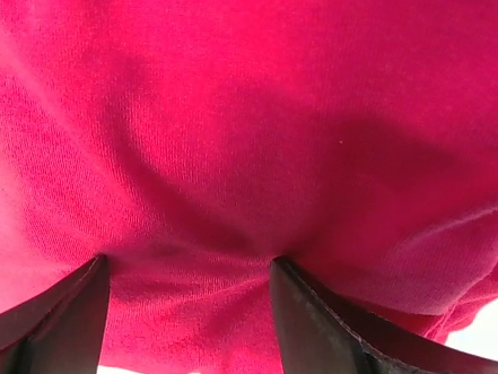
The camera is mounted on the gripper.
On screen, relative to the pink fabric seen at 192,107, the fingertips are lower.
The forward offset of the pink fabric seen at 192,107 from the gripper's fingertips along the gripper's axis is 0.3 in.
